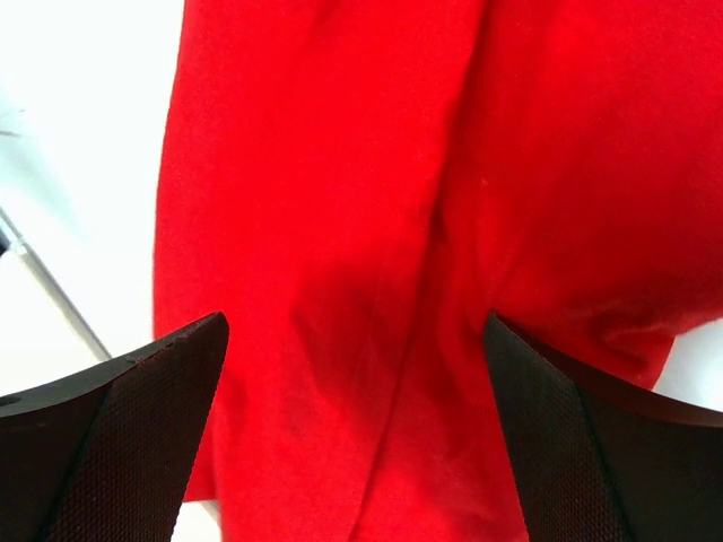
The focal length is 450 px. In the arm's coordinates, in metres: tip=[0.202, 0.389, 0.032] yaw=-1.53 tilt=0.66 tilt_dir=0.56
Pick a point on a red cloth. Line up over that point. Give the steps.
Red cloth: pixel (388, 172)
Where the gripper would land: (358, 320)
Gap right in the image ~ 0.010 m
Gap up in the image ~ 0.051 m
Image right, in the arm's axes = (cos(yaw), sin(yaw)) = (cos(-1.53), sin(-1.53)) = (0.041, -0.999)
Image up, in the arm's axes = (-sin(yaw), cos(yaw)) = (0.999, 0.041)
Move = gap right * image right + gap up * image up = 0.010 * (0.041, -0.999) + 0.051 * (0.999, 0.041) = (0.051, -0.008) m
New position = tip + move = (0.202, 0.389) + (0.051, -0.008) = (0.253, 0.381) m
Length of the move = sqrt(0.051**2 + (-0.008)**2) = 0.052 m
Lined up before moving (within 0.02 m)? 0.052 >= 0.02, so no
